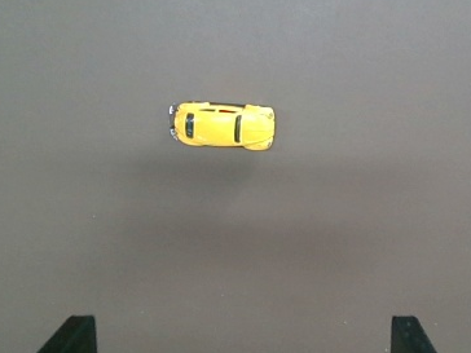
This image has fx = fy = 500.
what's the forward distance to the yellow beetle car located at x=223, y=124 from the fingertips along the gripper's axis
=> Along the tool axis, the yellow beetle car located at x=223, y=124 sits beyond the tool tip by 35.9 centimetres.
Compared with the jaws, is the yellow beetle car located at x=223, y=124 on the left or the right?
=> To grasp the yellow beetle car located at x=223, y=124, the jaws have to slide left.
wrist camera vertical offset from the gripper's centerline to the yellow beetle car located at x=223, y=124
=> The up/down offset of the yellow beetle car located at x=223, y=124 from the tool axis, in the end effector's frame, is 4.3 centimetres up.
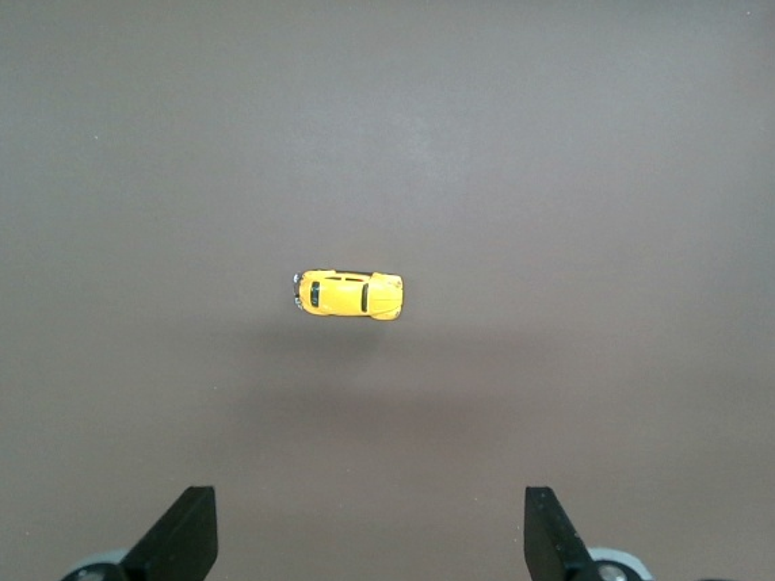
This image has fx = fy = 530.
what's the forward distance to the yellow beetle car located at x=348, y=293 from the fingertips along the gripper's axis
=> Along the tool axis, the yellow beetle car located at x=348, y=293 sits beyond the tool tip by 36.5 centimetres.
Compared with the jaws, is the yellow beetle car located at x=348, y=293 on the left or the right?
=> To grasp the yellow beetle car located at x=348, y=293, the jaws have to slide left.
wrist camera vertical offset from the gripper's centerline to the yellow beetle car located at x=348, y=293
=> The up/down offset of the yellow beetle car located at x=348, y=293 from the tool axis, in the end effector's frame, is 3.6 centimetres up.
